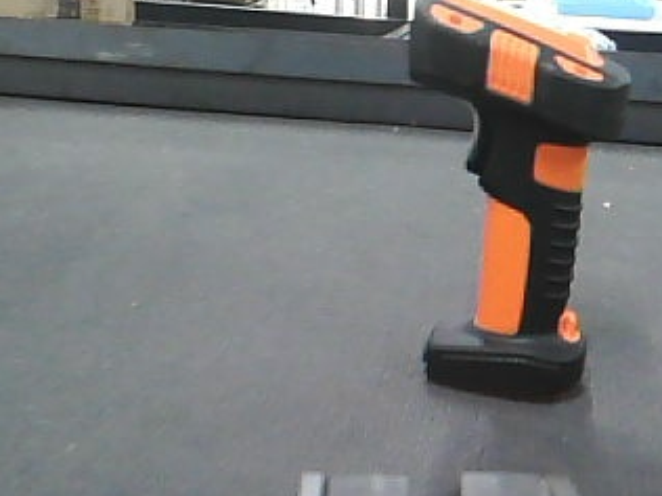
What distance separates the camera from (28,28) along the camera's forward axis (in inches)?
42.44

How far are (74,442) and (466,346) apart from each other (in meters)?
0.181

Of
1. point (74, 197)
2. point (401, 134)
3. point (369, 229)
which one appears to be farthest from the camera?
point (401, 134)

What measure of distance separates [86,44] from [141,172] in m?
0.278

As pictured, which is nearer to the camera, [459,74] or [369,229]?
[459,74]

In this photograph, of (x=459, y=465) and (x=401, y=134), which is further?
(x=401, y=134)

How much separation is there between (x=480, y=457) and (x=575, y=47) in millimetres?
183

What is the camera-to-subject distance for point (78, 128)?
3.235 ft

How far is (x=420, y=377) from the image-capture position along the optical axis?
20.22 inches

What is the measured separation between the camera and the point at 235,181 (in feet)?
2.747

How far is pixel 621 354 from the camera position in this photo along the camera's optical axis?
1.770ft

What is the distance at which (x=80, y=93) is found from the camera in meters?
1.090

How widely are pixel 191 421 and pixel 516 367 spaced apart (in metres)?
0.152

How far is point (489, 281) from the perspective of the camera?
497mm

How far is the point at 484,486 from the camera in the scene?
0.371 ft

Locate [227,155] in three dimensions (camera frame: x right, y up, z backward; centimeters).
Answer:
(-8.8, 7.9, -90.3)

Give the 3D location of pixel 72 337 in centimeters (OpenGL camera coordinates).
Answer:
(-13.4, -4.8, -55.8)

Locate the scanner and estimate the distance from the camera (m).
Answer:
(518, 201), 0.475 m
